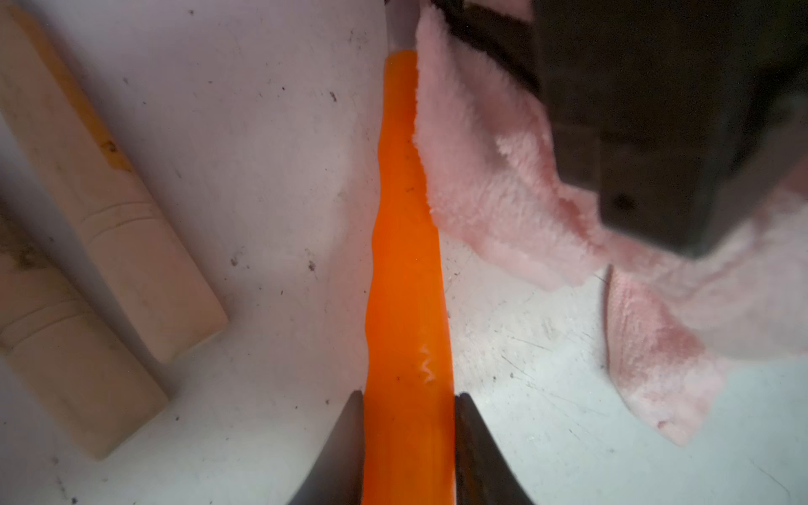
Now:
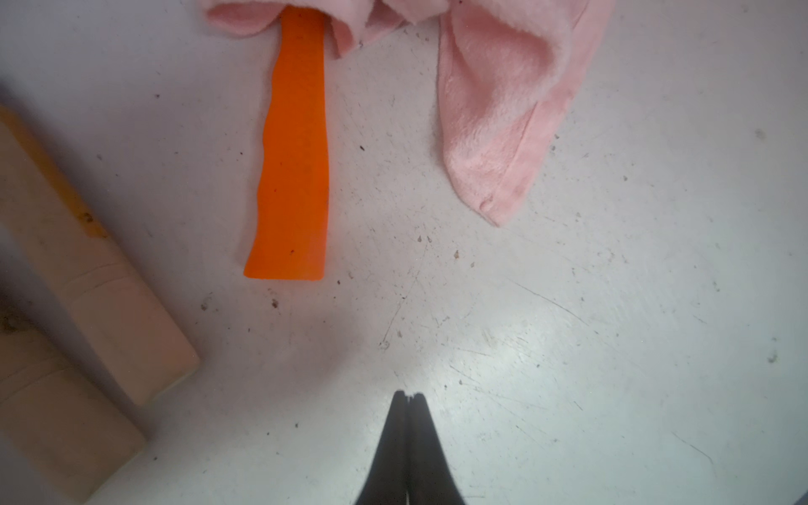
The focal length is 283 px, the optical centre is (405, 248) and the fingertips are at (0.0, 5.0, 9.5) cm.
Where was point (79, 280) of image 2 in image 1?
[99, 215]
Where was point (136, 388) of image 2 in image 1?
[159, 343]
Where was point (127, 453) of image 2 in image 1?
[148, 413]
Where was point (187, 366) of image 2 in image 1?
[214, 326]
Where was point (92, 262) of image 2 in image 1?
[114, 196]
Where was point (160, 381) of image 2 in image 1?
[185, 338]
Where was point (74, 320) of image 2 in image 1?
[93, 260]
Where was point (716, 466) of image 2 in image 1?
out of view
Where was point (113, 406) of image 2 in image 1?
[136, 360]
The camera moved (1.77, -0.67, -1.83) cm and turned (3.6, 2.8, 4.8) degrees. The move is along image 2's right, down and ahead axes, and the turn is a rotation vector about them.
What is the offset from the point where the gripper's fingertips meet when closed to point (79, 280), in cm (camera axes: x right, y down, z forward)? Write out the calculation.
Same point in image 1: (99, 215)
Lens distortion: small, but non-square pixels can throw off triangulation
Depth ≈ 10.4 cm
Right of the camera = (x − centre x) × depth ÷ focal length = (79 − 405) × 10.4 ÷ 283 = -12.0 cm
Down from the camera = (y − centre y) × depth ÷ focal length = (280 − 248) × 10.4 ÷ 283 = 1.2 cm
Offset = (right, down, depth) − fingertips = (-12.0, 1.2, 10.4) − (0.0, 5.0, 9.5) = (-12.0, -3.8, 0.9) cm
Between the fingers? no
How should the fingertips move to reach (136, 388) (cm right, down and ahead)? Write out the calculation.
Same point in image 1: (159, 343)
Lens distortion: small
Without the rotation = (159, 343) rotated by (-3.6, -2.8, -4.8) degrees = (137, 391)
Parallax in y = 391 − 388 = 3 px, too small to triangulate
Depth ≈ 10.3 cm
Right of the camera ≈ -9.8 cm
Down from the camera ≈ 4.8 cm
Offset = (right, down, depth) − fingertips = (-9.8, 4.8, 10.3) − (0.0, 5.0, 9.5) = (-9.8, -0.2, 0.8) cm
Between the fingers? no
